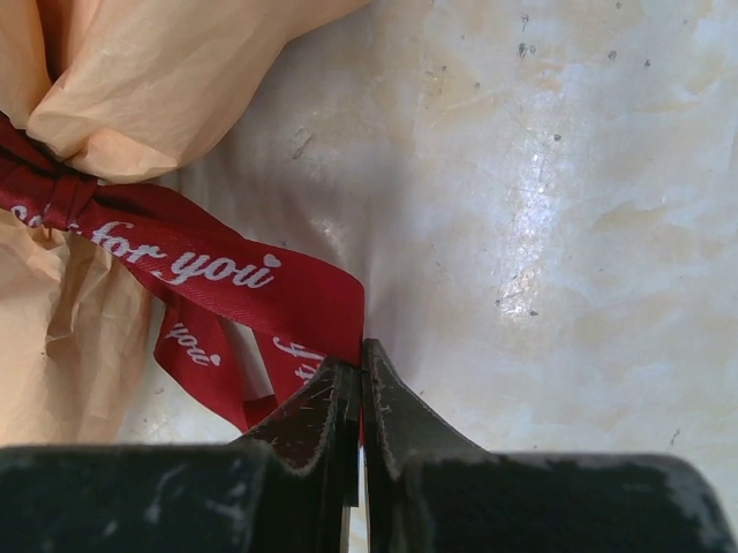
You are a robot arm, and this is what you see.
[request] In this picture, how far from the camera is pixel (638, 386)?
[reply] 171 mm or so.
[request] Estimate the camera's range to pixel (310, 53).
[reply] Roughly 146 mm.
[request] Depth estimate for pixel (487, 271), please.
[reply] About 163 mm from the camera.
